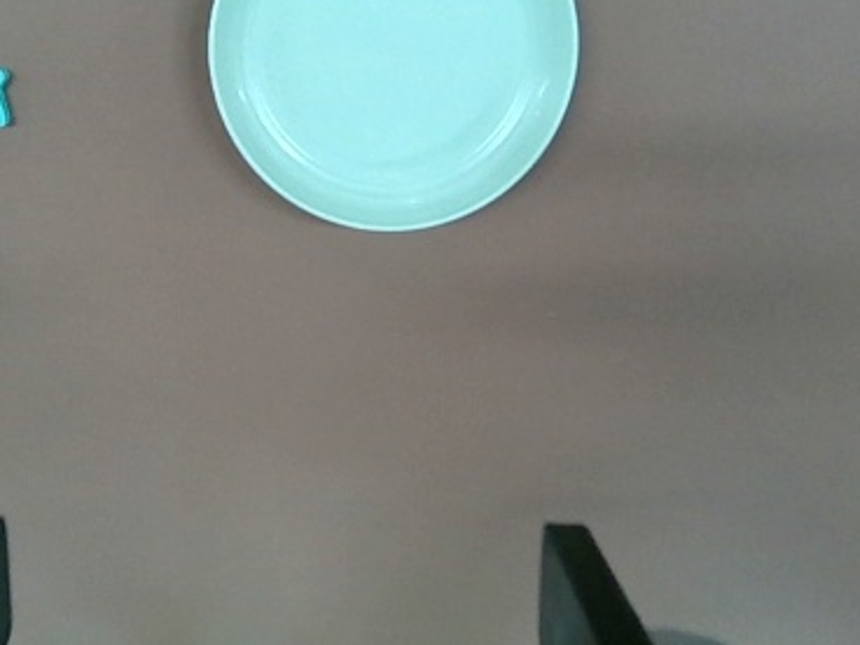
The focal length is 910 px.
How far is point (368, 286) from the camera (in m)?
0.553
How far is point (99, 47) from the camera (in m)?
0.507
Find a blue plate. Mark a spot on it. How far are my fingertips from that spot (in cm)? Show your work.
Where the fingertips would meet: pixel (282, 543), depth ≈ 16.4 cm
Blue plate: pixel (396, 36), depth ≈ 50.3 cm
Forward = object depth - fingertip depth = 50.3 - 16.4 = 33.9 cm
Right of the fingertips ≈ 4.1 cm
Down from the fingertips ≈ -15.9 cm
Straight-line distance = √(forward² + right² + down²) = √(33.9² + 4.1² + (-15.9)²) = 37.7 cm
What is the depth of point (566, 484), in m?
0.598
